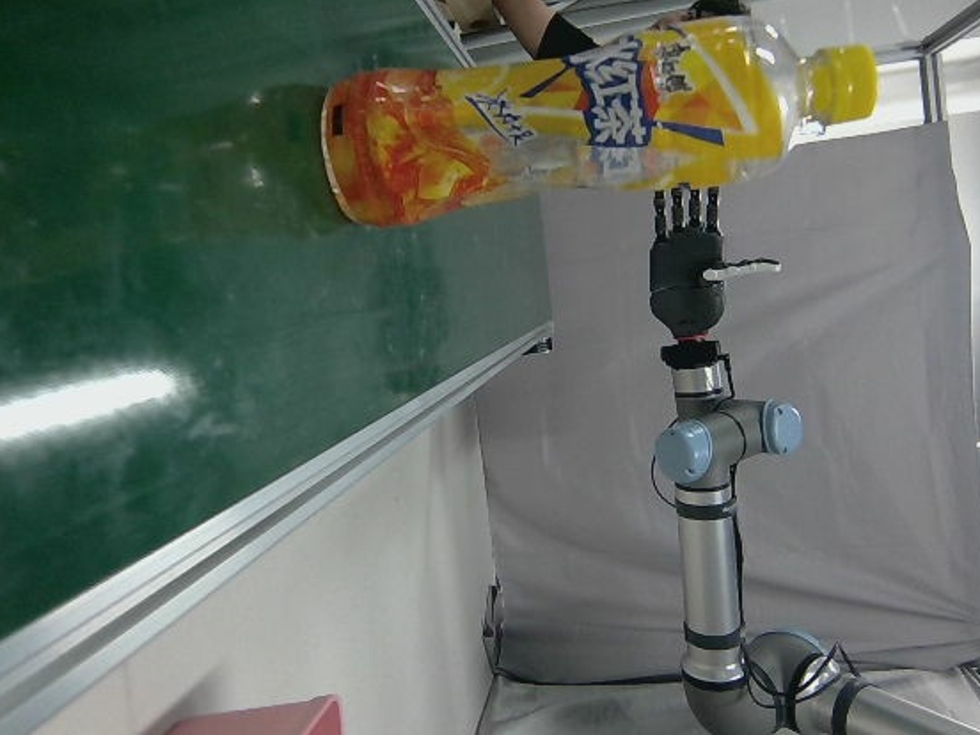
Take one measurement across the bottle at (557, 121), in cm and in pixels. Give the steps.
Actual span ≈ 22.1 cm
Edges: (323, 150), (876, 82)
Apparent span = sqrt((876 - 323)^2 + (150 - 82)^2) = 557 px
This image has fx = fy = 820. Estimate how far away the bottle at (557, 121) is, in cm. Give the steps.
Depth = focal length * actual span / apparent span = 820 * 22.1 / 557 = 32.5 cm
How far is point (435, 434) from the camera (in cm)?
128.2
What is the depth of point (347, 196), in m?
0.337
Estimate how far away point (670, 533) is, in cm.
156.8
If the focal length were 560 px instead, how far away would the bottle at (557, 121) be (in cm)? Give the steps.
Depth = focal length * actual span / apparent span = 560 * 22.1 / 557 = 22.2 cm
